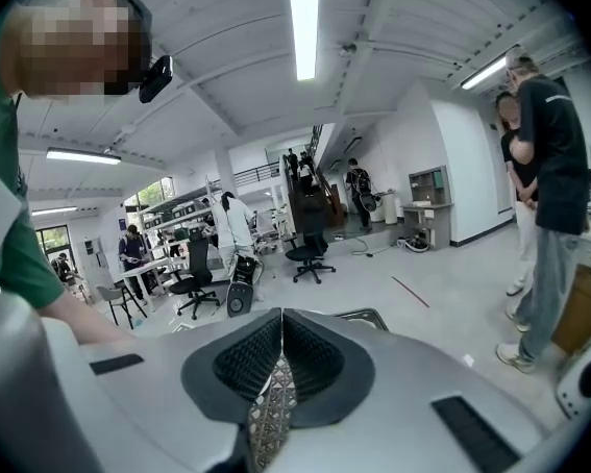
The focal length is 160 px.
Going by depth from the camera, is point (x=236, y=294) the nearer one relative to point (x=265, y=122)? -> yes
Guess how far point (x=391, y=224) is from the lens. Use feet. -> about 11.3 feet
Distance of point (x=238, y=231) from the lens (feet)? -> about 5.9 feet
Estimate the distance between the camera and point (x=266, y=291). Use feet. -> about 7.5 feet
What is the distance between the camera and point (x=384, y=271) (feet)? -> about 6.8 feet
is point (x=218, y=295) closer than 10 feet to the camera -> yes
What is the direct line distance between point (x=238, y=231) and point (x=384, y=271) (feet)? -> about 6.7 feet
Straight-line distance, point (x=266, y=291) to point (x=236, y=294) (feet)? -> about 2.1 feet
